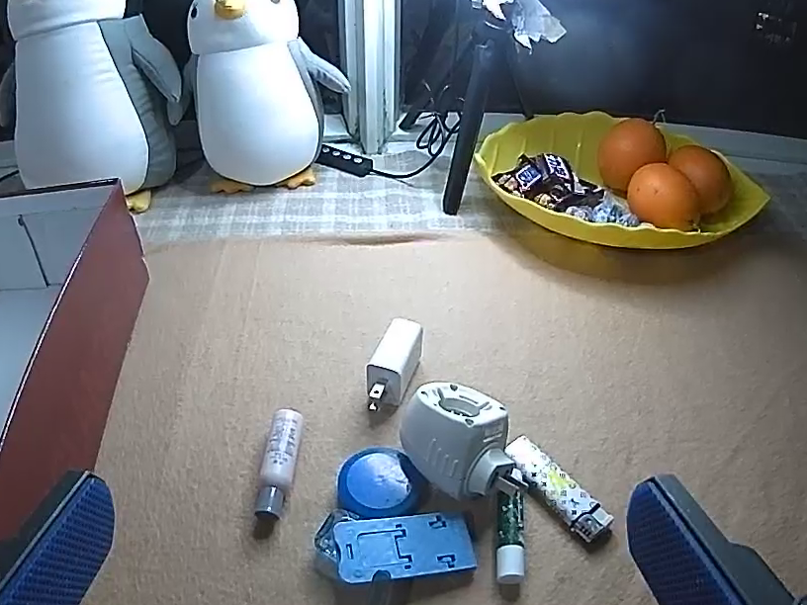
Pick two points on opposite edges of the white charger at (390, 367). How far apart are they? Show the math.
Physical size ≈ 6.7 cm
Endpoints: (371, 411), (412, 321)
Size in the image = √((412 - 371)² + (411 - 321)²) = 99 px
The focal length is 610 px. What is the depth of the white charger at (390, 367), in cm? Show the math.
Distance = focal length · physical size / size in the image = 610 · 6.7 / 99 = 41.3 cm
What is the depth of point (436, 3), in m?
0.58
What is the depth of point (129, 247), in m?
0.46
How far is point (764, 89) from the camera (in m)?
0.64
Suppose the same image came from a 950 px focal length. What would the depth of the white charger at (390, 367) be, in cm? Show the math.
Distance = focal length · physical size / size in the image = 950 · 6.7 / 99 = 64.3 cm
